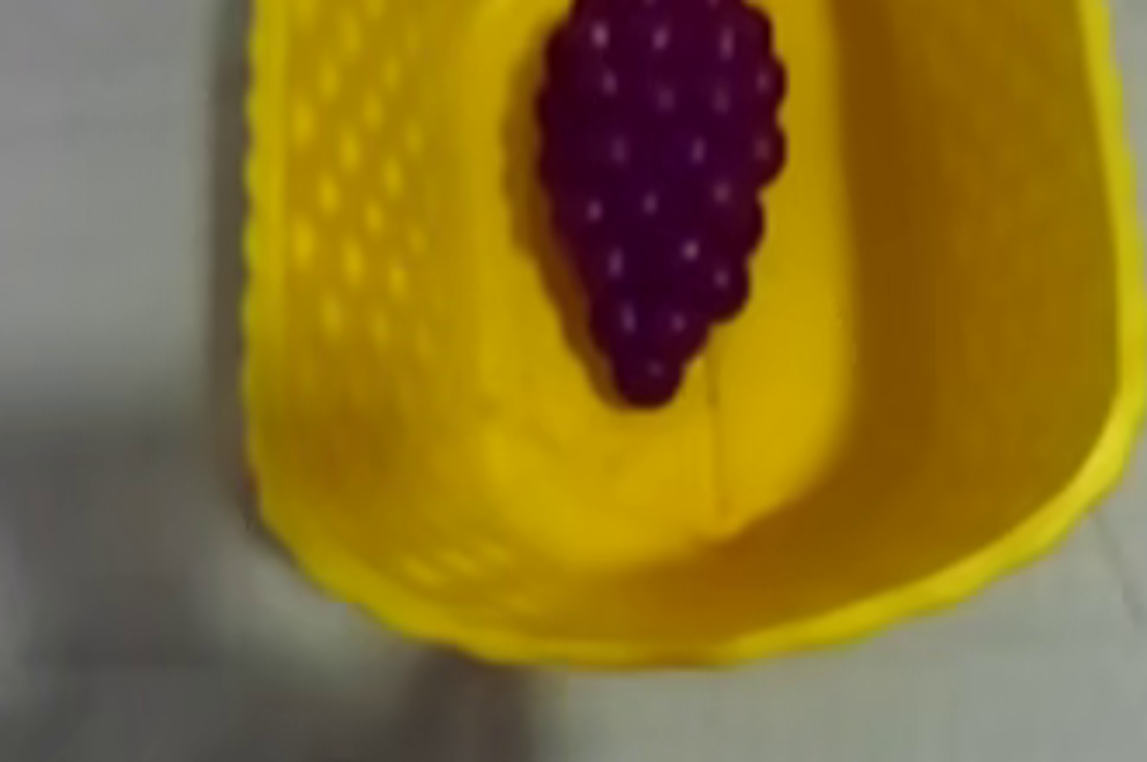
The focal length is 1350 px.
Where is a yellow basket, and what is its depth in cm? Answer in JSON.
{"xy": [885, 448], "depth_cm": 36.8}
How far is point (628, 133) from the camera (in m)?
0.325
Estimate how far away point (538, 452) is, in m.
0.369
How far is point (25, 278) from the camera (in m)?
0.371
